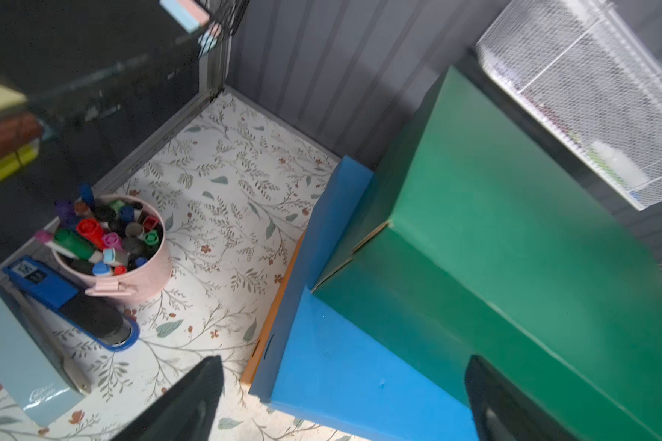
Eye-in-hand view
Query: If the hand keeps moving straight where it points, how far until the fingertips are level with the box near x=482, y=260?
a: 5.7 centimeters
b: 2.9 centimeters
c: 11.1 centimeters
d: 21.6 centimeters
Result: a
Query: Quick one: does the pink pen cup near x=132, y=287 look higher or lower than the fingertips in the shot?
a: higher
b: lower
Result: a
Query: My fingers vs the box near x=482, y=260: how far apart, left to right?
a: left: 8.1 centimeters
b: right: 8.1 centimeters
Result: b
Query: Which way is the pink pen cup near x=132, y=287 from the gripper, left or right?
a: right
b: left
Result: b
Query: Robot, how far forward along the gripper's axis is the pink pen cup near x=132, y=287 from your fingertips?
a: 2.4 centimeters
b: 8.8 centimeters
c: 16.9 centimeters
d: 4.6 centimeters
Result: c
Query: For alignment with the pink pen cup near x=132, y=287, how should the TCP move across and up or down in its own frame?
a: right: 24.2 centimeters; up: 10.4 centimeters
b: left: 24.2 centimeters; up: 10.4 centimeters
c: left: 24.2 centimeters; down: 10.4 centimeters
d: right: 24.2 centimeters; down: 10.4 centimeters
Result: c
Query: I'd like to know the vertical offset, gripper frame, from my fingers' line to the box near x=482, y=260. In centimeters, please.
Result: Up: 0.7 centimeters
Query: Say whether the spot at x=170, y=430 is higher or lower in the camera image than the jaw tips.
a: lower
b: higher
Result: a
